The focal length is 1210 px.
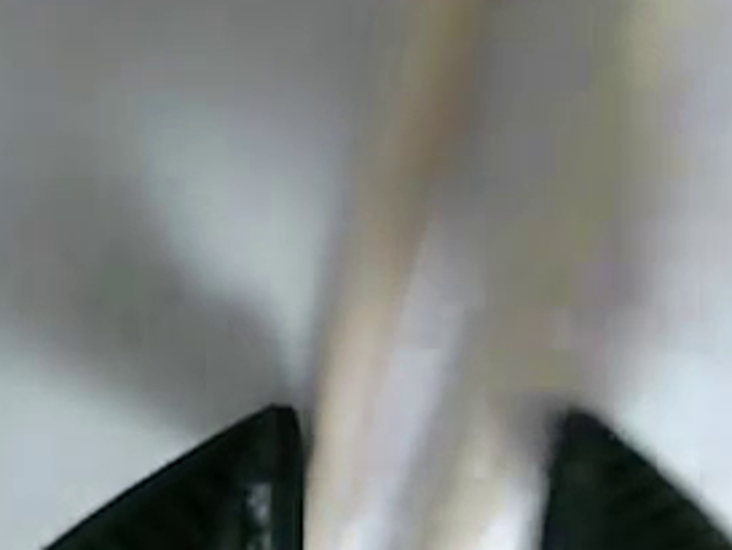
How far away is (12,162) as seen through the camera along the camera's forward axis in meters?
0.099

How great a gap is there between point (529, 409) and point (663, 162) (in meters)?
0.027

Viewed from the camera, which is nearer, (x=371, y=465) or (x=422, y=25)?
(x=422, y=25)

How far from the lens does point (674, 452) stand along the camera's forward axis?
112 mm

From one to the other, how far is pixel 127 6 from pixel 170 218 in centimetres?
1.8

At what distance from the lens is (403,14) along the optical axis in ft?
0.301

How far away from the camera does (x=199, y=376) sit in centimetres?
11.0

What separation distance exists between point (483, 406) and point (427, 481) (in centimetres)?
1.0

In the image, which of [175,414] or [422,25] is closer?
[422,25]

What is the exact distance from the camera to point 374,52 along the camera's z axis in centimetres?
9.3

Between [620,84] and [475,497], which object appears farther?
[475,497]

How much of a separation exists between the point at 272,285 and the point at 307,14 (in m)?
0.024

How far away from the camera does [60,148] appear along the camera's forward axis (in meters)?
0.099

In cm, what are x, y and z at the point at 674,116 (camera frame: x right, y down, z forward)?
(2.4, -1.2, 9.5)

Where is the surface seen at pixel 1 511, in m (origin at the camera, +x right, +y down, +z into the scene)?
(-0.036, 0.023, 0.119)

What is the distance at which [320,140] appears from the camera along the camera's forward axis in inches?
3.83

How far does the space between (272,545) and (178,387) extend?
1.7 centimetres

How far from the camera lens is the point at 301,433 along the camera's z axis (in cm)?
11.4

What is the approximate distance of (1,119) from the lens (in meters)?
0.097

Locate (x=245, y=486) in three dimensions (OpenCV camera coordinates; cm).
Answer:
(-1.1, 1.9, 11.0)
